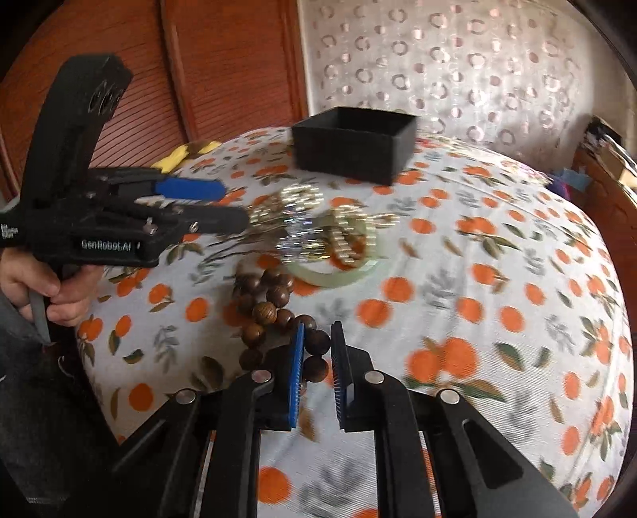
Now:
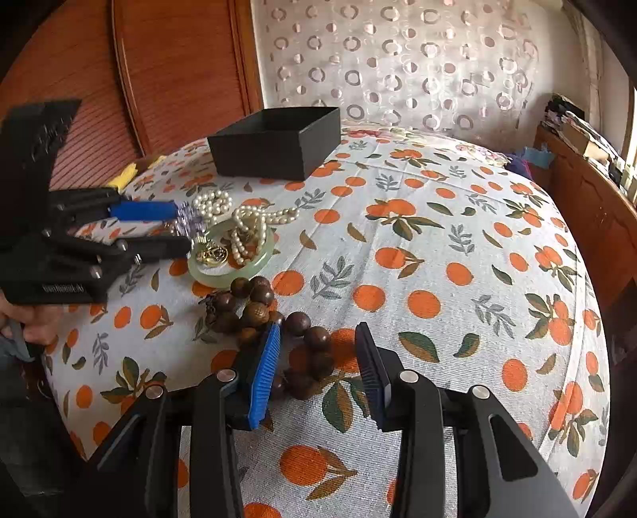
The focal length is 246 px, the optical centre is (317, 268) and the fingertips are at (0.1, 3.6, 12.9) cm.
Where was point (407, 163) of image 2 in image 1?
[480, 181]
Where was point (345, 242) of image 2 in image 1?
[444, 254]
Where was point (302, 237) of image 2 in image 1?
[405, 244]
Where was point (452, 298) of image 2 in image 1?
[531, 316]
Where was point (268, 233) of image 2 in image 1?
[376, 236]
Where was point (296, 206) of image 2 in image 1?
[392, 211]
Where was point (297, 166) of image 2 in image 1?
[386, 170]
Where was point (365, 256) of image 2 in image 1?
[463, 271]
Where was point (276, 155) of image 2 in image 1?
[364, 157]
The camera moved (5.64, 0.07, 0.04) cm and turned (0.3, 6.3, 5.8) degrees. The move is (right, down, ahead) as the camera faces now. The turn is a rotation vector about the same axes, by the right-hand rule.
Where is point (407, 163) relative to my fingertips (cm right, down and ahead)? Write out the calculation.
In image 1: (480, 181)
Lens distortion: too large to triangulate
Depth ≈ 26.7 cm
Right of the camera ≈ 11.1 cm
Down from the camera ≈ -12.9 cm
From the fingertips = (right, down, depth) - fingertips = (11.1, -12.9, 26.7) - (0.1, 3.6, 12.9) = (11.0, -16.5, 13.8) cm
Would closing now pinch that exact spot? no
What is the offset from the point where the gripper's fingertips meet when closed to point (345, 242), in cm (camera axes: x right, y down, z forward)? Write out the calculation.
In image 1: (444, 254)
Lens distortion: too large to triangulate
Depth ≈ 18.1 cm
Right of the camera = (x - centre x) · depth / focal length = (345 - 317) · 18.1 / 246 = 2.1 cm
Down from the camera = (y - centre y) · depth / focal length = (242 - 268) · 18.1 / 246 = -1.9 cm
From the fingertips = (right, down, depth) - fingertips = (2.1, -1.9, 18.1) - (0.1, 3.6, 12.9) = (2.0, -5.5, 5.2) cm
Would closing now pinch that exact spot? no
